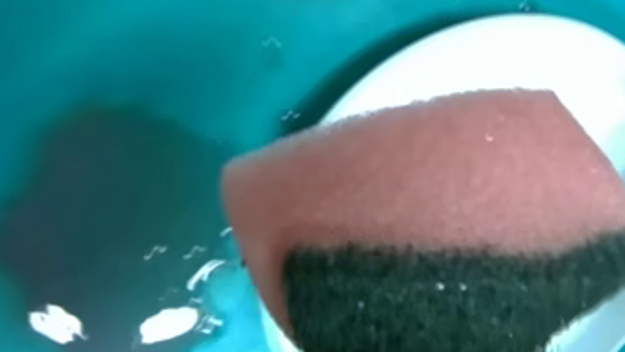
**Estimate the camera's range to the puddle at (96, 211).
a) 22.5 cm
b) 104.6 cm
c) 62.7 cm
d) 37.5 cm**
a

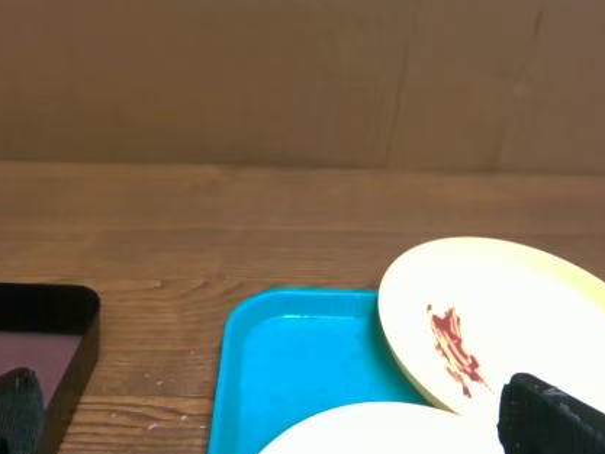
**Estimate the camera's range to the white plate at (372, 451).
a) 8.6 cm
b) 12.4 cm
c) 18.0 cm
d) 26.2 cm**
d

